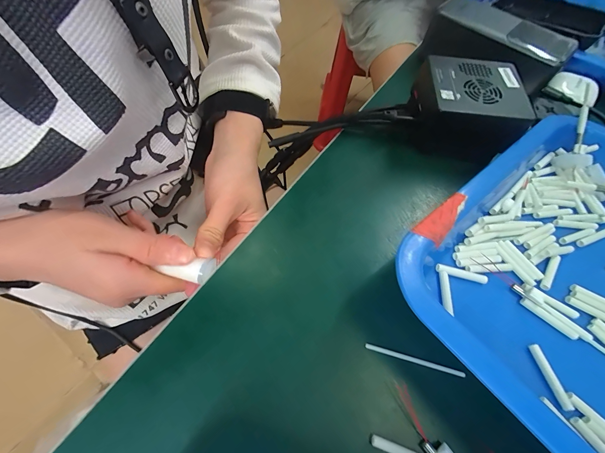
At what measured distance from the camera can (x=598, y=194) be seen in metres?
0.216

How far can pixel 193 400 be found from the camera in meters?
0.156

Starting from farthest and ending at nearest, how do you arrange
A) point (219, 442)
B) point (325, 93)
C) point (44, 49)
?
point (325, 93), point (219, 442), point (44, 49)

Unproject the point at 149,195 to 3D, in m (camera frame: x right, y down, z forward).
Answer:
(-0.137, -0.028, 0.242)

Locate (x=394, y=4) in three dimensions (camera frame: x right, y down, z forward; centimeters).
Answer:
(23.1, -56.0, 68.0)

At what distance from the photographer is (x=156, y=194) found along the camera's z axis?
0.244 metres

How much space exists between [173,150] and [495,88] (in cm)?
26.5

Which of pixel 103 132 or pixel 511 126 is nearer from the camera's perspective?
pixel 103 132

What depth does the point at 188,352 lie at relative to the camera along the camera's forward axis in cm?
16.4

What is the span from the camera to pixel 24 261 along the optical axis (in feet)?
0.558

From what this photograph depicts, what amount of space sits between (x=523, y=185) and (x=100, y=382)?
1.026 m

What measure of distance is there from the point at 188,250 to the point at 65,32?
127mm

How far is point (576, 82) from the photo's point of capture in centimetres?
26.9

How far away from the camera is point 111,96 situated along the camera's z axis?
14.6 centimetres

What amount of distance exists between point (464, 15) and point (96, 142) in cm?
33.6

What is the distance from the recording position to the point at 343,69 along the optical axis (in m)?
0.942

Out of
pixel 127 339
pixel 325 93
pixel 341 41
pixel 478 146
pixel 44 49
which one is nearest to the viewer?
pixel 44 49

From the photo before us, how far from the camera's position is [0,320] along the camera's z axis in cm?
83.9

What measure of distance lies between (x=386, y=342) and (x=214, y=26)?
1.014 feet

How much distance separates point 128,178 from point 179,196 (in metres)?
0.090

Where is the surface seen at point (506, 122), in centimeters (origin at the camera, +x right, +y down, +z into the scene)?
(15.7, -8.0, 20.7)

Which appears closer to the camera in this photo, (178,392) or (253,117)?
(178,392)

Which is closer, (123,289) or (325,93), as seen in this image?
(123,289)
